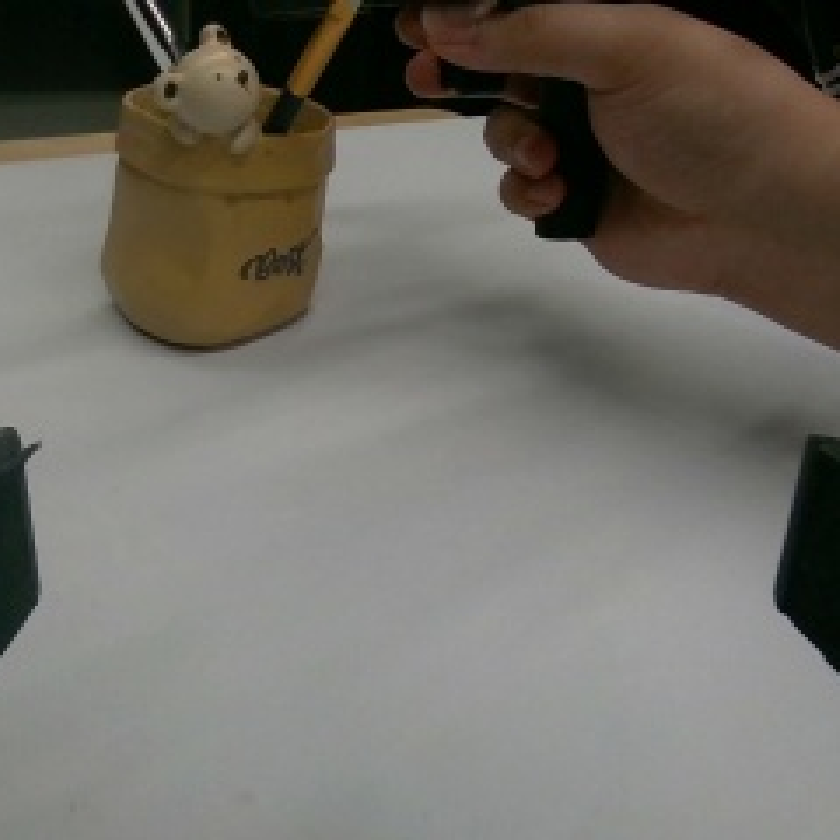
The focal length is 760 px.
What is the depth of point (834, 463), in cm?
7.9
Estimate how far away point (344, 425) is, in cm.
25.7
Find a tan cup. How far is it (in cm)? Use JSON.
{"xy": [211, 250], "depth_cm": 25.8}
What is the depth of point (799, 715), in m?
0.185
